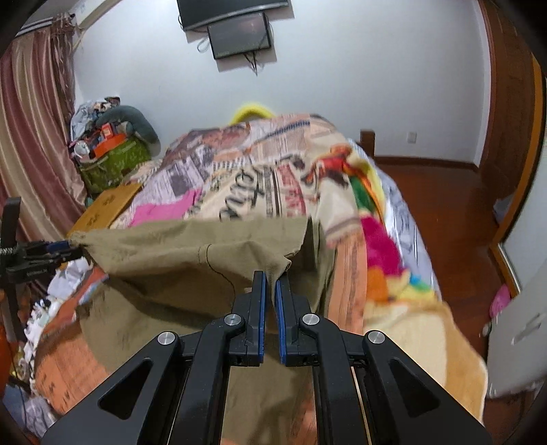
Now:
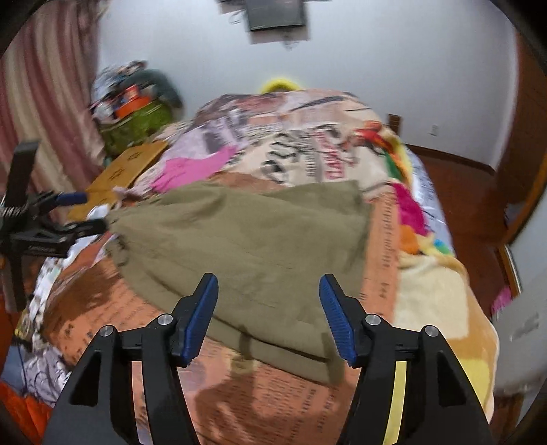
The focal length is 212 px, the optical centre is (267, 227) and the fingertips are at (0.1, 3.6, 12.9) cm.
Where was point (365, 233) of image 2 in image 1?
[327, 286]
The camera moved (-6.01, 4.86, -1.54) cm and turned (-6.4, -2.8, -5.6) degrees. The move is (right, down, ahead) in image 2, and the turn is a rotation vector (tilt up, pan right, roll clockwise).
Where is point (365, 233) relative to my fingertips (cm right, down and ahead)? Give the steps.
Same point in image 1: (327, 286)
Lens distortion: small
Without the rotation = (327, 286) rotated by (6.4, 2.8, 5.6) degrees = (332, 268)
Parallax in y = 268 - 233 = 35 px
Pixels from centre = 268 - 227 = 41 px
Depth = (focal length * move down - pixels from centre * move ahead) / parallax = (212 * 4.86 - 41 * (-1.54)) / 35 = (1030.32 - (-63.14)) / 35 = 1093.46 / 35 = 31.2 cm
Right of the camera ≈ 15.7 cm
Down from the camera ≈ 1.1 cm
Offset = (right, down, depth) - fingertips = (15.7, 1.1, 31.2) - (0.1, 3.6, 12.9) = (15.6, -2.5, 18.3) cm
Would closing now pinch that exact spot? no
